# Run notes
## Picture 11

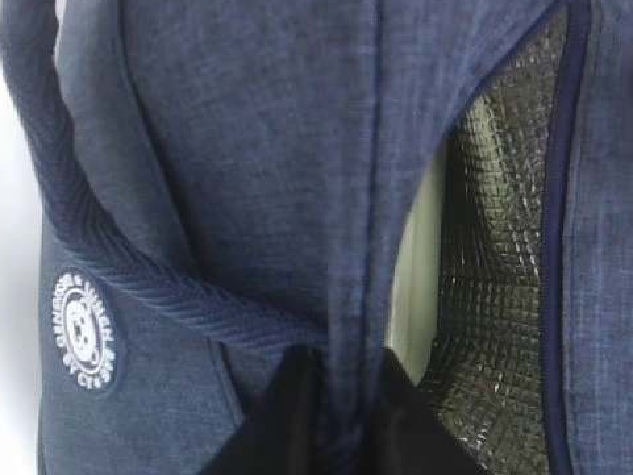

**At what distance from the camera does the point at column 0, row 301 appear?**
217 mm

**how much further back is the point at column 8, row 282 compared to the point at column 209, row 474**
139 mm

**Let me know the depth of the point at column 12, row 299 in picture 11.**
218 mm

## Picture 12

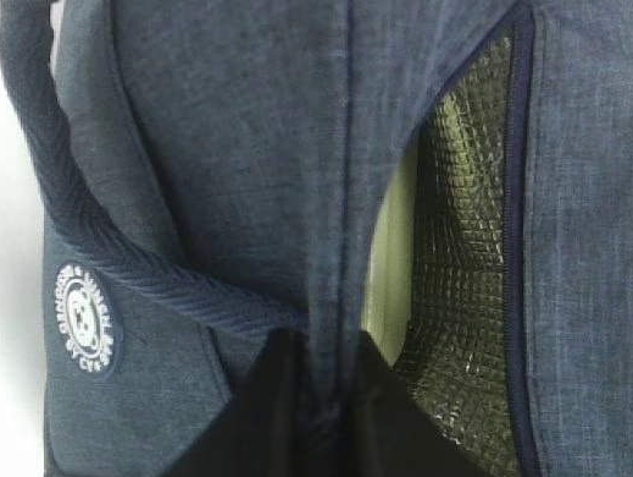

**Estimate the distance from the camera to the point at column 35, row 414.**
255 mm

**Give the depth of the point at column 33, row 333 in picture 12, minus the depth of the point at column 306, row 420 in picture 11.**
161 mm

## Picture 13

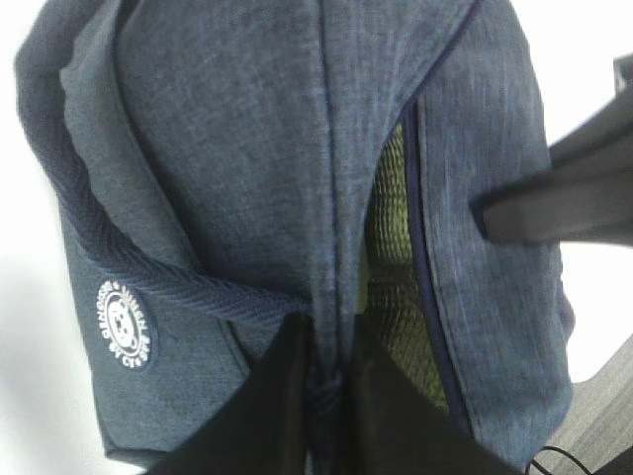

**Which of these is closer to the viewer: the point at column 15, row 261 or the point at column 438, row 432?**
The point at column 438, row 432

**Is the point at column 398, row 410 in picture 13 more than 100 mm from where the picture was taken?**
No

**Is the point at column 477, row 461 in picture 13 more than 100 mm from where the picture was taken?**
No

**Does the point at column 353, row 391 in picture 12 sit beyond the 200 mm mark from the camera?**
No

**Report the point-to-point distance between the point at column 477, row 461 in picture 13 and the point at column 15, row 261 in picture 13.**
245 mm

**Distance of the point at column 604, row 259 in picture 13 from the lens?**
472 mm

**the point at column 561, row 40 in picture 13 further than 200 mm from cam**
Yes

